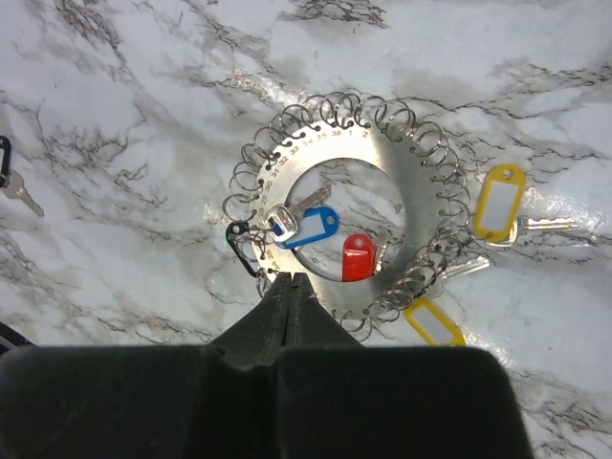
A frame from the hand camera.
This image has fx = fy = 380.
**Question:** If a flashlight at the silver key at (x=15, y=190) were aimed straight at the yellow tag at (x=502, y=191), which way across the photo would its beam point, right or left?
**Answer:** right

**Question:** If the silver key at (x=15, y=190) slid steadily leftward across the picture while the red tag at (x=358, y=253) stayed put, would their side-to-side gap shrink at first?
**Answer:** no

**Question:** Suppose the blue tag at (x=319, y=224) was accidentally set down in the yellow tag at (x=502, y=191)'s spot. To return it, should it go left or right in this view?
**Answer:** left

